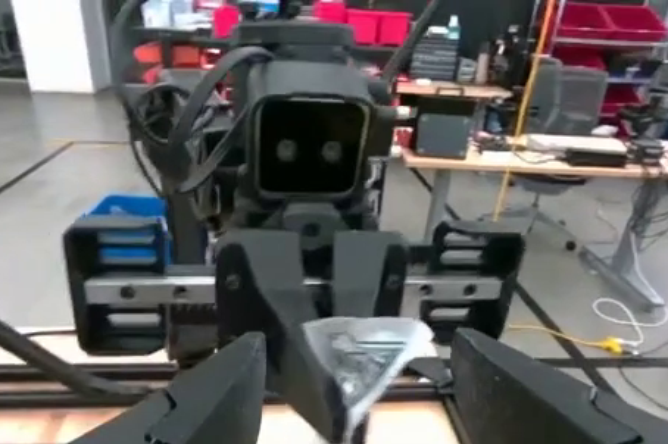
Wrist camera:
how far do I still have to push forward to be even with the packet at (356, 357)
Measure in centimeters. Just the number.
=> 2.5
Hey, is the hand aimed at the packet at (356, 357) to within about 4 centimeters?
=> yes
